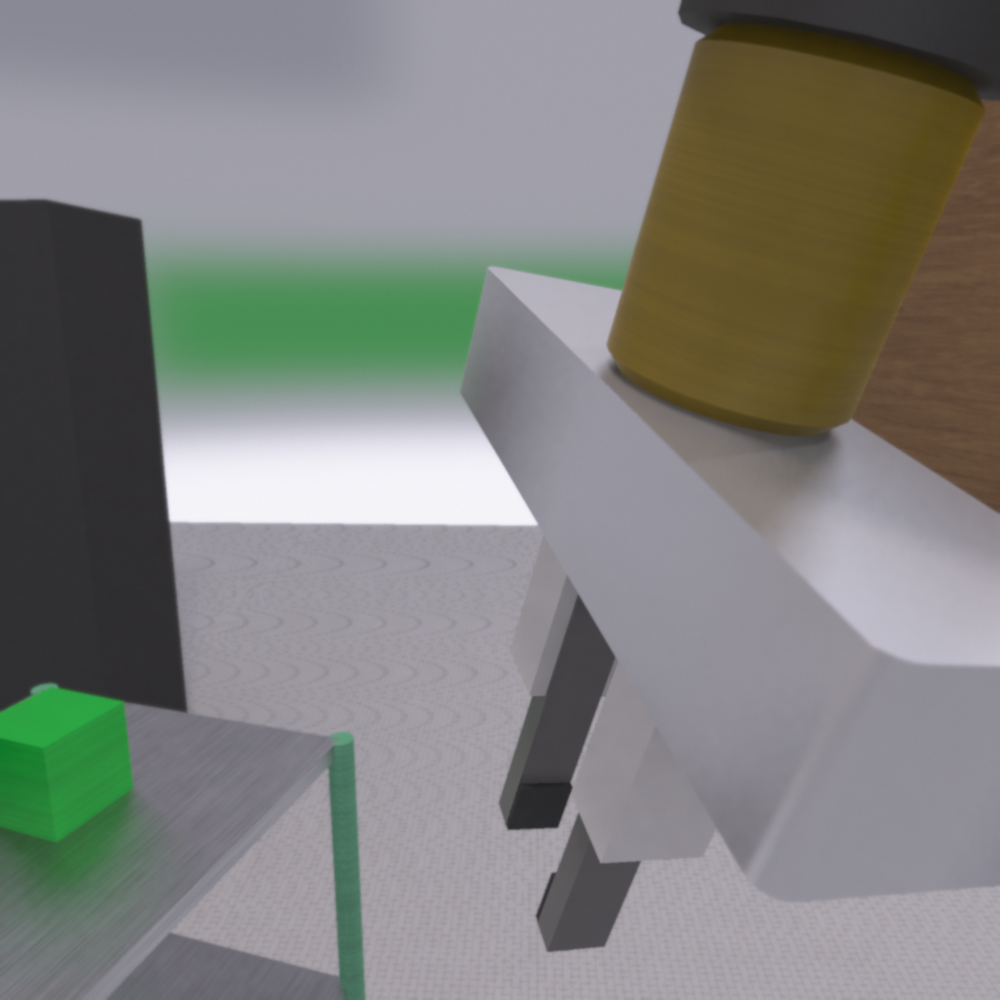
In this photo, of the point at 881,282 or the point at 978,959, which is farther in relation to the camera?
the point at 978,959

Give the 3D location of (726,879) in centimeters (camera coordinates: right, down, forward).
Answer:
(47.8, 80.1, 178.6)

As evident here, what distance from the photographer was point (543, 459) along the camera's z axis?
0.537 ft

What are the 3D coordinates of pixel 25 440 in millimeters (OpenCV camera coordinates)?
(-1009, -127, 1800)

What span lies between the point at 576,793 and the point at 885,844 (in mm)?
85

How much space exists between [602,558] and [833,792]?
0.06 meters

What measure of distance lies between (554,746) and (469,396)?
0.293ft

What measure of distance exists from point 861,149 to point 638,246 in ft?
0.12

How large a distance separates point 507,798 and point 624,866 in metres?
0.04

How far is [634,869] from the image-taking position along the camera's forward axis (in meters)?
0.18

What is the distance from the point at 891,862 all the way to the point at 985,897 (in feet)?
6.70

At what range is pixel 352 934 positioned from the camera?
56.1 cm

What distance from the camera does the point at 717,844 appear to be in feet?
6.24

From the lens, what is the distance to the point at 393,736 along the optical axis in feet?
7.79

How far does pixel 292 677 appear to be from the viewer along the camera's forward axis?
9.013 ft

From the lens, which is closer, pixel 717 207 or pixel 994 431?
pixel 717 207

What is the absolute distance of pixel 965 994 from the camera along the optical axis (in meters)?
1.49

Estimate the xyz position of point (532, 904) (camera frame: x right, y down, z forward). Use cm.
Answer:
(6.6, 81.8, 171.3)

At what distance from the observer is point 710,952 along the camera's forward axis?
1586 mm

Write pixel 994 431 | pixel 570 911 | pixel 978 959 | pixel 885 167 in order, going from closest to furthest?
1. pixel 885 167
2. pixel 570 911
3. pixel 978 959
4. pixel 994 431

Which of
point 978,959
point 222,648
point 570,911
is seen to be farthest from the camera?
point 222,648

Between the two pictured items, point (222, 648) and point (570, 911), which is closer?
point (570, 911)

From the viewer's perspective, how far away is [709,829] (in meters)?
0.16
